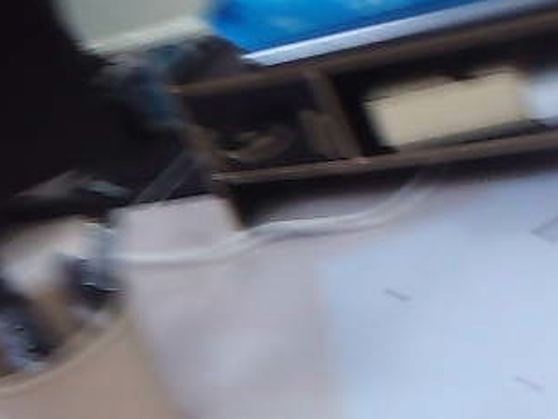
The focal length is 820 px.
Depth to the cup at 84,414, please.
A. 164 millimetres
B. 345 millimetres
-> B. 345 millimetres
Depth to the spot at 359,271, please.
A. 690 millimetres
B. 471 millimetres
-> B. 471 millimetres
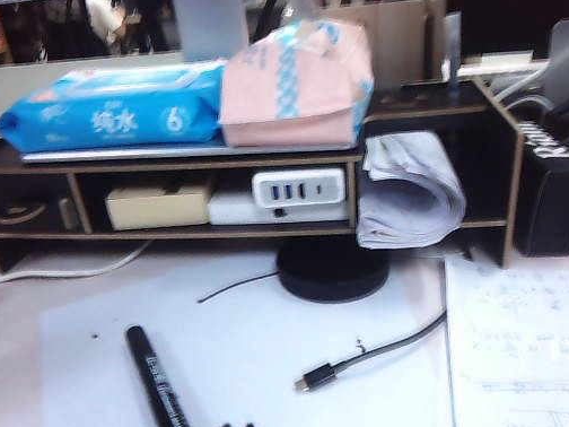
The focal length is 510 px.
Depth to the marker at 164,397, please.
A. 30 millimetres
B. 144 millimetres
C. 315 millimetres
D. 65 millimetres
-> C. 315 millimetres
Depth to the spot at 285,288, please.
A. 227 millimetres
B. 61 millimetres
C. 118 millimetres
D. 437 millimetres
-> D. 437 millimetres
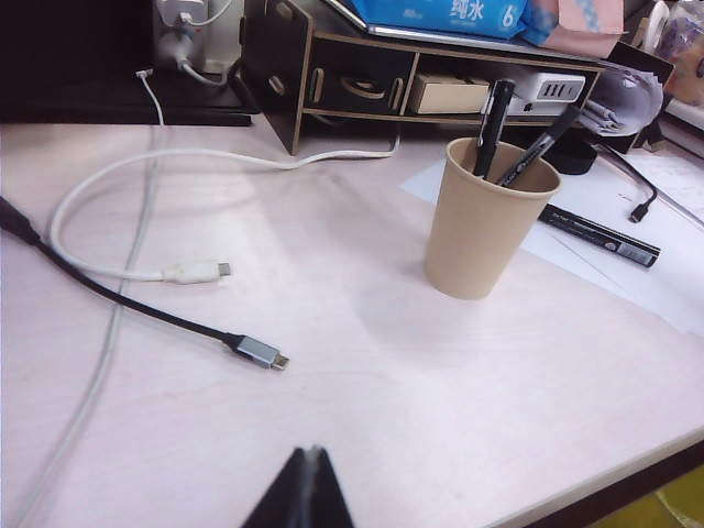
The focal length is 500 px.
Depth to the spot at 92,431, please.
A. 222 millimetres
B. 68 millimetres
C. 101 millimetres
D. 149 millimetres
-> A. 222 millimetres
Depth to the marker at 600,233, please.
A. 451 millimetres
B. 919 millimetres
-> A. 451 millimetres
